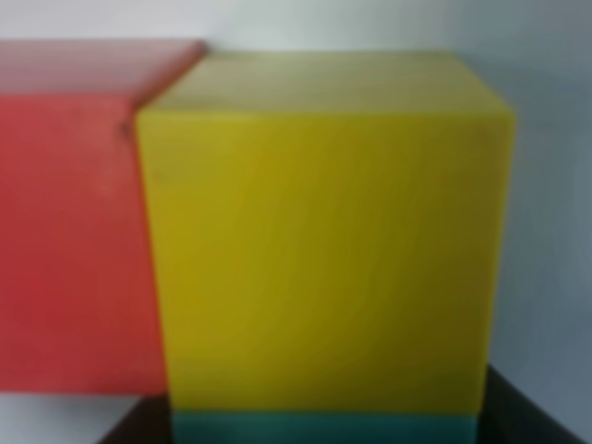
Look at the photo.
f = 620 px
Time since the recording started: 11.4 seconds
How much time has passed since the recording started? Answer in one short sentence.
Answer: 11.4 seconds have passed since the recording started.
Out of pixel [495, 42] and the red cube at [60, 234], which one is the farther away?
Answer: pixel [495, 42]
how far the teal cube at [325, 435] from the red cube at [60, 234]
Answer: about 4.6 cm
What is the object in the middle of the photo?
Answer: A yellow cube
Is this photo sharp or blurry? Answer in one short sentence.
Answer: The photo is blurry, with soft edges throughout.
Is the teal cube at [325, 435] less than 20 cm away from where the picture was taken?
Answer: yes
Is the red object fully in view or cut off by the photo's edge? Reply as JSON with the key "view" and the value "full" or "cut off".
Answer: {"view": "cut off"}
